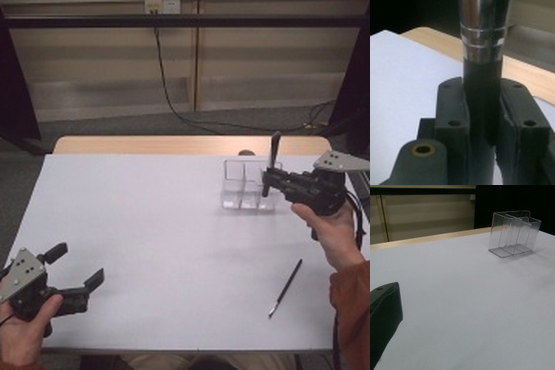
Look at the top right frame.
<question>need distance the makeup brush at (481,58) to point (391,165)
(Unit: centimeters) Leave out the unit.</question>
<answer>28.8</answer>
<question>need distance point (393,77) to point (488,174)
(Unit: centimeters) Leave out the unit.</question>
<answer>41.6</answer>
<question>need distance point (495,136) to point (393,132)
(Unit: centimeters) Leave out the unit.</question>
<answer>30.7</answer>
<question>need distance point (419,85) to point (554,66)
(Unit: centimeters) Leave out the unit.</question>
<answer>146.2</answer>
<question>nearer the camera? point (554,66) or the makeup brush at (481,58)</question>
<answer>makeup brush at (481,58)</answer>
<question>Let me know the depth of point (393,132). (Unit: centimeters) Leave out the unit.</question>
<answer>37.8</answer>
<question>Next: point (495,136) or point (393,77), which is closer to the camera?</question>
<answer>point (495,136)</answer>
